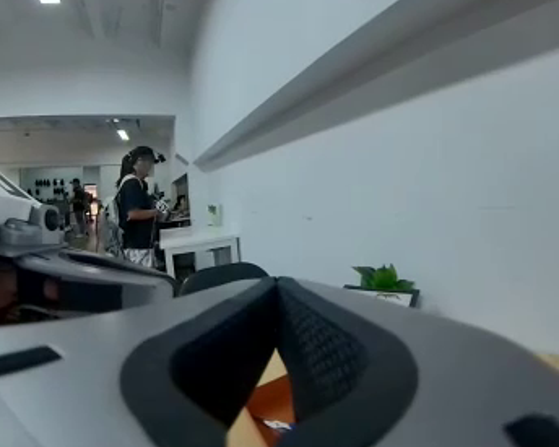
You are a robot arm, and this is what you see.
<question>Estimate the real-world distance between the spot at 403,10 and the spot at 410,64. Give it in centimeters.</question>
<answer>16.2cm</answer>
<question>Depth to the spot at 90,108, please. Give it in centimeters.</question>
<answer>Roughly 238.6cm.</answer>
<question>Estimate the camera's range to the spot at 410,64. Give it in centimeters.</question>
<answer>The camera is 49.6cm from the spot at 410,64.</answer>
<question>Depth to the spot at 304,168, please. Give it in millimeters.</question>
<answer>Around 1010mm.</answer>
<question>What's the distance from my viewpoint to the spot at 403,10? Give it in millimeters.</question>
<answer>Estimated at 356mm.</answer>
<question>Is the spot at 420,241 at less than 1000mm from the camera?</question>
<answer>Yes</answer>
